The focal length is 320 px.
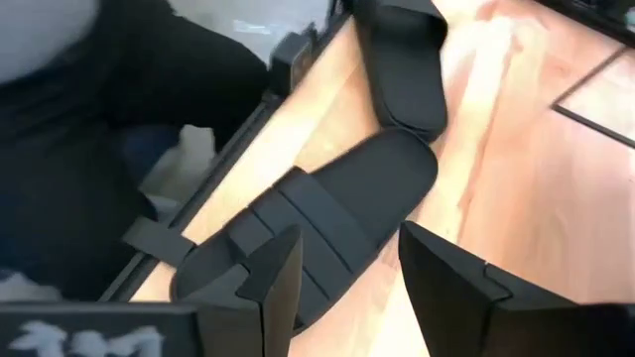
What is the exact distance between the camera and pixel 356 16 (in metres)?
0.426

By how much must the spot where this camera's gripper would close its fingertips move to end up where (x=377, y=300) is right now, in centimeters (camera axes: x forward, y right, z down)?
(17.0, 4.1, 8.9)

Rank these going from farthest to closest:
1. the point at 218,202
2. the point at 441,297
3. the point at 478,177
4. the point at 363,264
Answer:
1. the point at 478,177
2. the point at 218,202
3. the point at 363,264
4. the point at 441,297

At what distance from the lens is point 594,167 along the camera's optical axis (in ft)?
1.279

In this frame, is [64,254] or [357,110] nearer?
[357,110]

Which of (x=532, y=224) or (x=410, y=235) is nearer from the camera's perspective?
(x=410, y=235)

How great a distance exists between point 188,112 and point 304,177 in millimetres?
429

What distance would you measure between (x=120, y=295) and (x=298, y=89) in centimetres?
26.1

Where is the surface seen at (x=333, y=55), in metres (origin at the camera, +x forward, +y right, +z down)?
(0.397, 0.019, -0.153)

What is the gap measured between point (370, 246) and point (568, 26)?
1.767ft

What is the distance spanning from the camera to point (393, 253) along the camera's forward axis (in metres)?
0.301

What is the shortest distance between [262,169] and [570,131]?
1.297ft

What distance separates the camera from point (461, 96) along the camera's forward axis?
0.405m

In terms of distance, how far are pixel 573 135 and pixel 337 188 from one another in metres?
0.341

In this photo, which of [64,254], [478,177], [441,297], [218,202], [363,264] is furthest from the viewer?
[64,254]

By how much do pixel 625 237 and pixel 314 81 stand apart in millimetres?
390

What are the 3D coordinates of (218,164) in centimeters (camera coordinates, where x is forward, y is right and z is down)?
(31.3, -9.8, -1.4)

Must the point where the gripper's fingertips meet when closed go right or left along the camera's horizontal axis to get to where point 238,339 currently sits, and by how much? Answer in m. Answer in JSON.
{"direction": "left", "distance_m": 0.022}

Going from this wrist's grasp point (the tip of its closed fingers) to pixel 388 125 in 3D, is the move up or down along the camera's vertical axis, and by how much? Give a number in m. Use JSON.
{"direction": "up", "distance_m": 0.075}

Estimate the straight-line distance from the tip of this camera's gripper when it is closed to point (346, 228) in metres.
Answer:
0.134

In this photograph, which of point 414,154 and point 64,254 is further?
point 64,254

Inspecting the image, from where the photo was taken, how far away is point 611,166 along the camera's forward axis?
0.395 meters

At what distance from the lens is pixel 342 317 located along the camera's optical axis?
0.269m

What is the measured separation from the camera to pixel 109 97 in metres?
0.551

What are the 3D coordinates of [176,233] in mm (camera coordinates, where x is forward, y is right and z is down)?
(270, -121, 47)

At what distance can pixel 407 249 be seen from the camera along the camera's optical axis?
9.5cm

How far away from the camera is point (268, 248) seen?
3.22 inches
